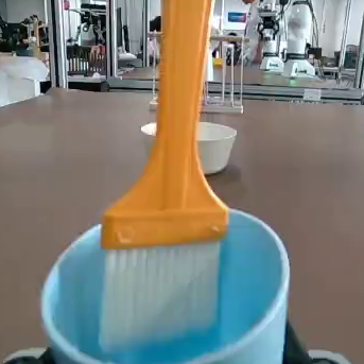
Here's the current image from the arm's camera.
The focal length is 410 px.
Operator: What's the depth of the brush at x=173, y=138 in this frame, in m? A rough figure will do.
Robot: 0.11
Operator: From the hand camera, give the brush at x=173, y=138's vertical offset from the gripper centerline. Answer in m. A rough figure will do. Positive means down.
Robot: -0.07
